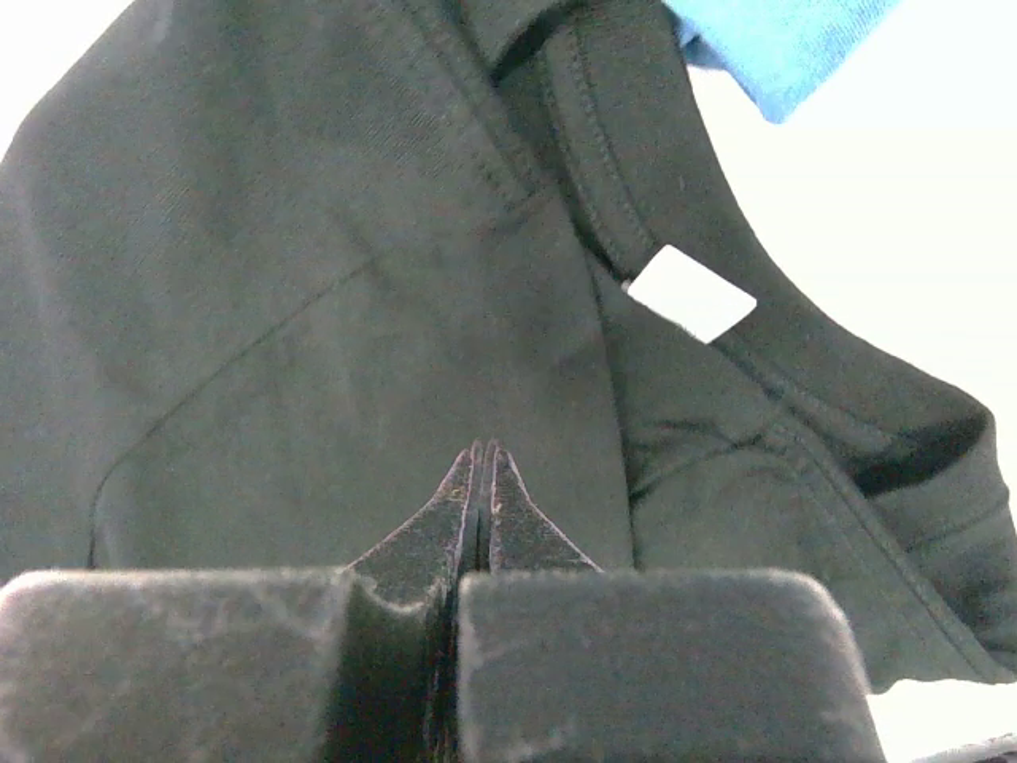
**Question:** What is the longest measurement of the white neck label? I need it in millimetres.
**Answer:** 25

**Question:** To grasp the white neck label, what opening width is needed? I need it in millimetres.
**Answer:** 15

**Question:** If I drew a straight line from the black cloth near column 320, row 245 to the white neck label near column 676, row 286, how long would it be? I need it in millimetres.
**Answer:** 93

